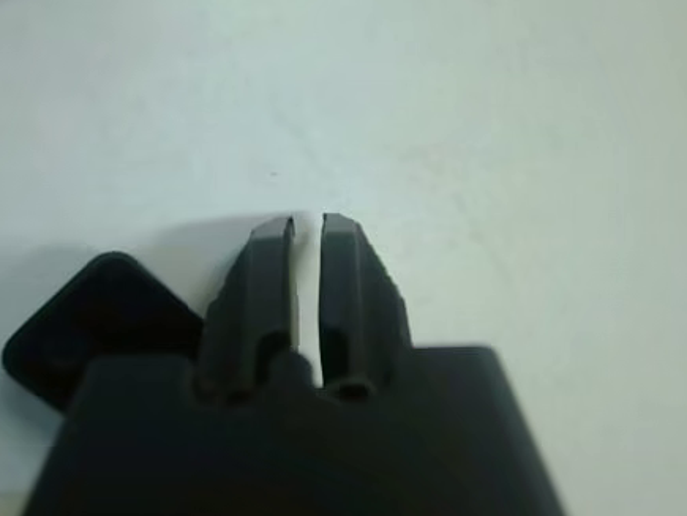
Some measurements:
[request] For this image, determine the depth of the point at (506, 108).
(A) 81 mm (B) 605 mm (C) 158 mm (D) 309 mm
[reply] C
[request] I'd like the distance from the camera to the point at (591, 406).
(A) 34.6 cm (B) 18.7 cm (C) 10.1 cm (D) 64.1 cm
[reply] B
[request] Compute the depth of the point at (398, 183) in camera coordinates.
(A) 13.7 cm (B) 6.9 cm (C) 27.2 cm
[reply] A
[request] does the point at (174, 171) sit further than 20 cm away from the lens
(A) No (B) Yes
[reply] A
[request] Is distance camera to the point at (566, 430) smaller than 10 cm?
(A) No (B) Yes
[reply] A
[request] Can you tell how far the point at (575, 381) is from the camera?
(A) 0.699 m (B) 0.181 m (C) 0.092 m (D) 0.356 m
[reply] B
